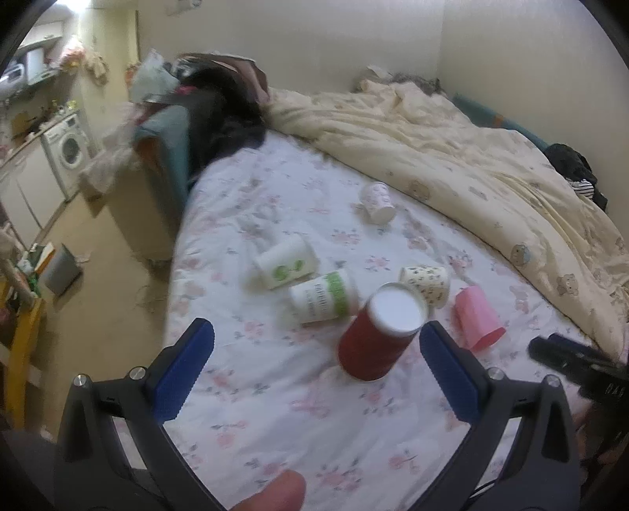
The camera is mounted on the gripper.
- If the camera's near clipping plane were pushed steadily outward, which of the red paper cup seen at (376, 339) or the small cup seen at (378, 203) would get clipped first?
- The red paper cup.
- Picture a shutter sliding down over the image from the top. Which gets covered first: the red paper cup seen at (376, 339) or the small cup seen at (378, 203)?
- The small cup.
